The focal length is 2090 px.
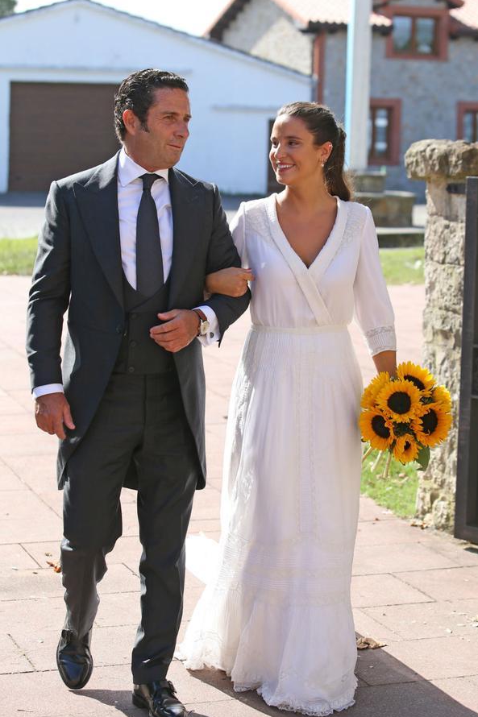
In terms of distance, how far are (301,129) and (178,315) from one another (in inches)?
34.5

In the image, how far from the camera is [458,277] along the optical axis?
33.4 ft

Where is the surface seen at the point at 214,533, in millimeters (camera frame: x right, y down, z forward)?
(-121, 851, 10161)

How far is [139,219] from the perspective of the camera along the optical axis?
21.6 ft

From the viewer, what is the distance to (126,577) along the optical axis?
8972 millimetres

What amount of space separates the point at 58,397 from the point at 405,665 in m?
1.79

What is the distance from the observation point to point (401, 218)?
41.9 m

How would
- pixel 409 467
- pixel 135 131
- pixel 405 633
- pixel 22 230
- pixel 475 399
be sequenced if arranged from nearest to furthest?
pixel 135 131, pixel 405 633, pixel 475 399, pixel 409 467, pixel 22 230

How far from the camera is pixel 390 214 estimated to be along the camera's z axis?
4172 cm

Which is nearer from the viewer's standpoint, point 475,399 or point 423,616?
point 423,616

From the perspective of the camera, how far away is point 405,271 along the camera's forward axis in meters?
30.0

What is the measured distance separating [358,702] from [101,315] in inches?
62.2

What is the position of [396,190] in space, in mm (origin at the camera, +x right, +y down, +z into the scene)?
(5266, -5630, 70192)

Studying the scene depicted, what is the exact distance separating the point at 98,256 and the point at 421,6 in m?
64.7

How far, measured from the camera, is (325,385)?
278 inches

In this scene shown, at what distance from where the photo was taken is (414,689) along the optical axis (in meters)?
7.15

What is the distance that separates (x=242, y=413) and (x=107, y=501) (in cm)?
76

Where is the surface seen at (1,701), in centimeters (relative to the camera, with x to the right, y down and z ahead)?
(-76, 110, 671)

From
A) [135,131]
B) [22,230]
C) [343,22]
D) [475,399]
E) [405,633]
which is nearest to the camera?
[135,131]

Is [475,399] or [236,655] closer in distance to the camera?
[236,655]

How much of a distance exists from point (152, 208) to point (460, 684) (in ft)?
6.59

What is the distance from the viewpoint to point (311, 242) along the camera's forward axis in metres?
7.06

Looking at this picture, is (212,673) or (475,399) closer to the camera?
(212,673)
